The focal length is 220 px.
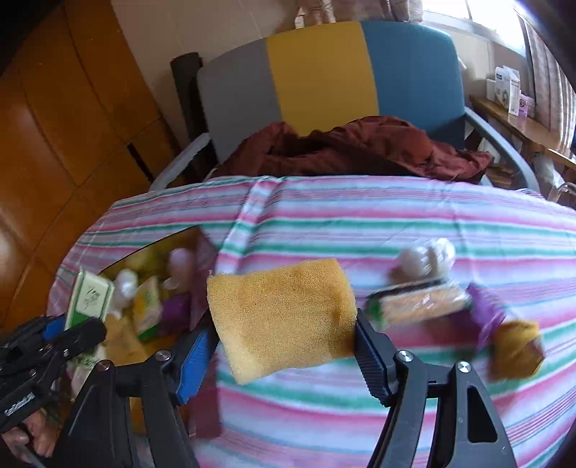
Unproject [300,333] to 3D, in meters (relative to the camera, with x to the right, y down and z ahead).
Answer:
(0.008, 0.037, 0.096)

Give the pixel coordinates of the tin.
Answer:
(91, 295)

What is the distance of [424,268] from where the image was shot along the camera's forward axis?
209 mm

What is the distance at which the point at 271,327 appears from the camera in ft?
0.312

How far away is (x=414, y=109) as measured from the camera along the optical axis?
1.905 ft

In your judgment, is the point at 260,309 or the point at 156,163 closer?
the point at 260,309

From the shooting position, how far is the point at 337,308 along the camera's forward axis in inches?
4.10

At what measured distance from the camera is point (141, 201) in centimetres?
59.8

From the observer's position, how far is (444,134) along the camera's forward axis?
59.3 cm

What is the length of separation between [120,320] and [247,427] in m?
0.290

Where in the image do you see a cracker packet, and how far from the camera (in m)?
[421,302], 0.181 m

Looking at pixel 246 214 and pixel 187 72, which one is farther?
pixel 187 72

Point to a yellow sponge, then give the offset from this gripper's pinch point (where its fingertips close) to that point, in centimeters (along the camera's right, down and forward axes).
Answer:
(284, 317), offset (0.0, -0.7, -3.2)

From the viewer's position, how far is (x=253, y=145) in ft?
1.709

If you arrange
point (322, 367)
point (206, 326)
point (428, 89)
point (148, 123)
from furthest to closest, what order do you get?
1. point (148, 123)
2. point (428, 89)
3. point (322, 367)
4. point (206, 326)

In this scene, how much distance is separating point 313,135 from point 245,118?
0.508 meters

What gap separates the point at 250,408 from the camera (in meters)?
0.181

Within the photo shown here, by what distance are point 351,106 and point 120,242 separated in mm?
882

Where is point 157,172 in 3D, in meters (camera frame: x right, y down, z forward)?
(-0.785, -0.500, 1.169)

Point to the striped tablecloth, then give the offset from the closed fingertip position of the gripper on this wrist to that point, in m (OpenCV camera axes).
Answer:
[360,223], offset (0.108, -0.076, 0.169)

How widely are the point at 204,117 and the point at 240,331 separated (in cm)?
116.9
